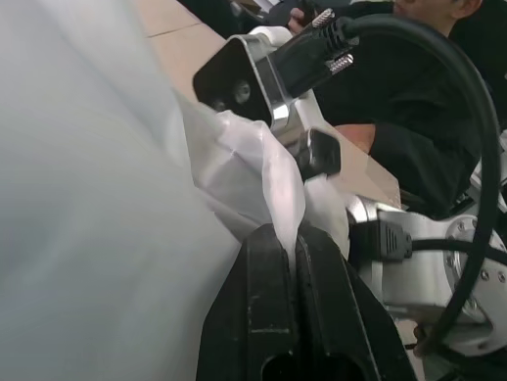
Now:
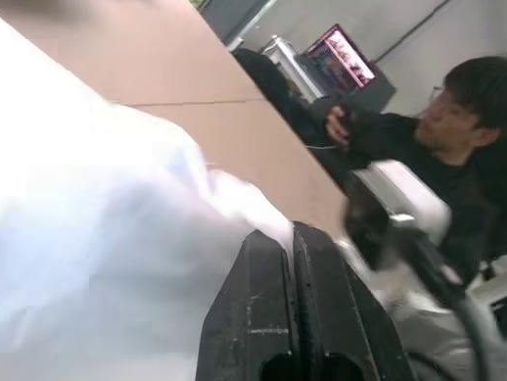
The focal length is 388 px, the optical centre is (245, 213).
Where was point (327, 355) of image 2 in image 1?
on the gripper
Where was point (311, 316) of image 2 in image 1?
on the gripper
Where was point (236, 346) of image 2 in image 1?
on the gripper
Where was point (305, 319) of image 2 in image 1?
on the gripper
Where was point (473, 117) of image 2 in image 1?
out of view
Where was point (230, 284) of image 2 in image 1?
on the gripper
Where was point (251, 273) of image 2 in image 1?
on the gripper
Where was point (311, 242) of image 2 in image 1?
on the gripper
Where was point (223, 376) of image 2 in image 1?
on the gripper
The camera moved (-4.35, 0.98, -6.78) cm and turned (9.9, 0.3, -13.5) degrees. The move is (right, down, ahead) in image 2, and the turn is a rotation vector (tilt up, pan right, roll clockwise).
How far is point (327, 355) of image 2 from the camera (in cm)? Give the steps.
Same point in image 1: it moves with the camera, so can't triangulate
Depth by eye ≈ 5.8 cm
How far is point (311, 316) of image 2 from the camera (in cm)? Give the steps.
Same point in image 1: it moves with the camera, so can't triangulate
Depth by eye ≈ 6.5 cm
